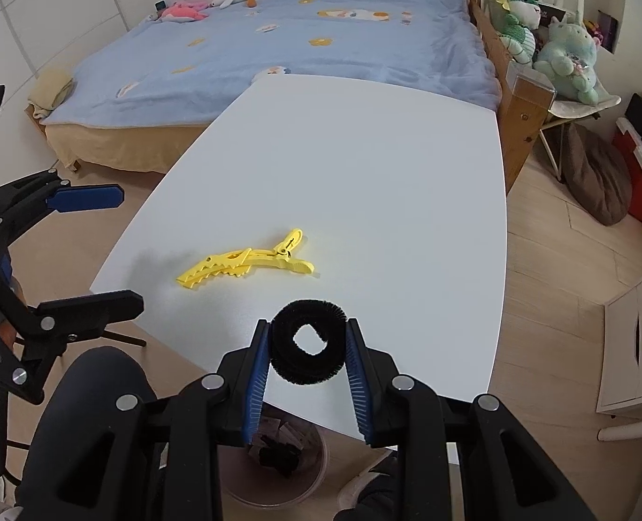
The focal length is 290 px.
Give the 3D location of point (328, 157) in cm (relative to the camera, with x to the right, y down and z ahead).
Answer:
(0.8, -9.8, 26.3)

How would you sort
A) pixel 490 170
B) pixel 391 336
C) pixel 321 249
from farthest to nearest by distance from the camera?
pixel 490 170 → pixel 321 249 → pixel 391 336

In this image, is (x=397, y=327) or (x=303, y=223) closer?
(x=397, y=327)

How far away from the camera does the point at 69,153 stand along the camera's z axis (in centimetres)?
92.6

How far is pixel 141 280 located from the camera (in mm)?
217

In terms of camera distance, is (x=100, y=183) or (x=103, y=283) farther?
(x=100, y=183)

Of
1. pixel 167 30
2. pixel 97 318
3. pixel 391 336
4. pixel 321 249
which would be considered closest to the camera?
pixel 97 318

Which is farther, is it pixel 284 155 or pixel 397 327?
pixel 284 155

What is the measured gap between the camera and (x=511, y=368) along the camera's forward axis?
0.573 meters

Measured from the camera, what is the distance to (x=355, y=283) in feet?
0.657

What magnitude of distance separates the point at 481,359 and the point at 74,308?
0.760 feet

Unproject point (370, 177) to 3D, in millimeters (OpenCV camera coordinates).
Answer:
(44, -73, 246)

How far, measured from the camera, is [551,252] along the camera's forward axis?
0.705 m

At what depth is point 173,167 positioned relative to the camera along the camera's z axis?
11.23 inches

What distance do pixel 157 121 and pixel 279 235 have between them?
0.583 m

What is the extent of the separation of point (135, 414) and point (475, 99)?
1.653 feet

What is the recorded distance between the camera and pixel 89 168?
1137 millimetres

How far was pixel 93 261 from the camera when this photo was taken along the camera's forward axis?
84.4cm

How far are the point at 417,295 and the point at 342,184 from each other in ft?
0.376

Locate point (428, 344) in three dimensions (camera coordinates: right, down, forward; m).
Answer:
(0.071, 0.055, 0.175)

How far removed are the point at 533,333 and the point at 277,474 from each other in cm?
71.5

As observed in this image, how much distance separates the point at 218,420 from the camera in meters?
0.066

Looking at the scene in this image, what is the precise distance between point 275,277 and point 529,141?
39.9cm
